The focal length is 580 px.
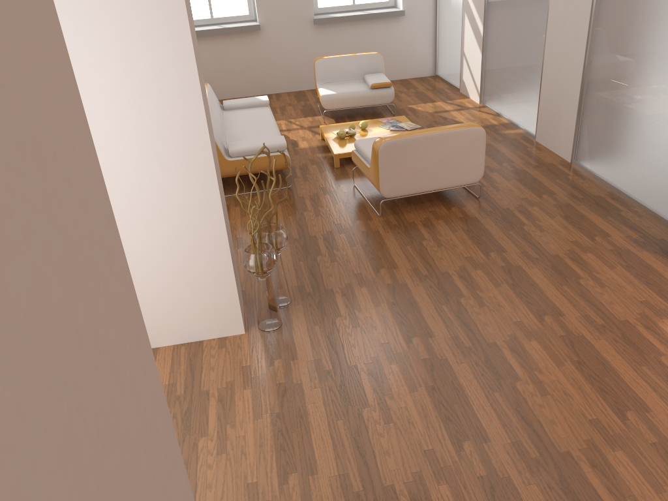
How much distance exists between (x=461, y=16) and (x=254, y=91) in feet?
10.3

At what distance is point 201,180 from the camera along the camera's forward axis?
2999 mm

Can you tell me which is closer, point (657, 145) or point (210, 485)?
point (210, 485)

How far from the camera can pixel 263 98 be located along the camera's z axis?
6.78 metres

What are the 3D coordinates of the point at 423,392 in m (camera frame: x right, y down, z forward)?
(0.45, 0.72, 2.95)

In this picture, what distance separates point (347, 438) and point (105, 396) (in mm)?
2199

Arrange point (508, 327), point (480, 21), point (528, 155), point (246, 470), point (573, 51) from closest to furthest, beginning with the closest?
point (246, 470) < point (508, 327) < point (573, 51) < point (528, 155) < point (480, 21)

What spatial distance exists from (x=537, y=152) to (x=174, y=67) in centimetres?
416

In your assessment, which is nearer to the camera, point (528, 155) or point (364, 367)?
point (364, 367)

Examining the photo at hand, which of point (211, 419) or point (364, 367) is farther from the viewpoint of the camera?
point (364, 367)

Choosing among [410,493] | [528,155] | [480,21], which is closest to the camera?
[410,493]

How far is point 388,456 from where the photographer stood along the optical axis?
2.61m

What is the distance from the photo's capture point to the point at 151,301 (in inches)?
129

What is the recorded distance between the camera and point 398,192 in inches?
183

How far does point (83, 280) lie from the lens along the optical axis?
65 cm

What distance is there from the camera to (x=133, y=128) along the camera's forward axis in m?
2.82

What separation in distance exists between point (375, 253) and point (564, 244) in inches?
53.5

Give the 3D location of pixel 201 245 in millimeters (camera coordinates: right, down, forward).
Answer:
(-724, -27, 3172)

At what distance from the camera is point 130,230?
3.06 m

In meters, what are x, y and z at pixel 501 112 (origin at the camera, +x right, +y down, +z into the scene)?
(1.99, -1.64, 6.86)

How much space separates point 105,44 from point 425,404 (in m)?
2.28

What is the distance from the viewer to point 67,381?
56 centimetres

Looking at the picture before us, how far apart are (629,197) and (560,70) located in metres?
1.49
